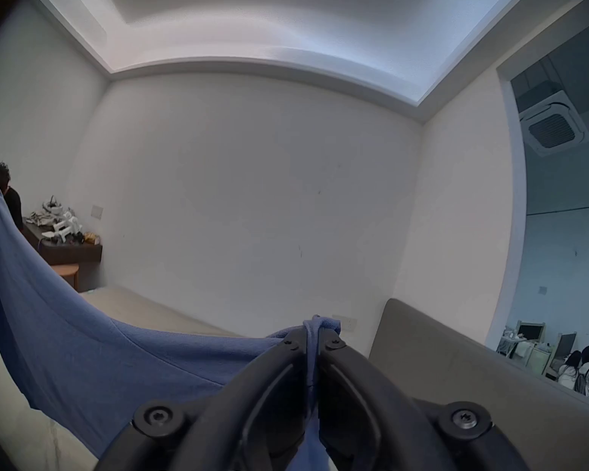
Along the viewing direction, how far away is the spot at <354, 251>, in feet? Digits only.
4.4
What's the depth to the spot at <290, 227>, in feet? Digits only.
4.4
Say the depth of the spot at <369, 266>. Give it in feet. Digits only.
4.4
Of the spot at <191, 199> and the spot at <415, 324>, is the latter farther from the camera?
no
I want to know how far the spot at <176, 101> is from the camera. Give it in feet. Digits only.
4.6
Not the pixel distance, the real one: how far is the spot at <354, 251> from the spot at <415, 324>, in feet? Digits only.
2.0
Tell me the distance from the viewpoint to the spot at <437, 157>. Give it in feet. Digits only.
3.7
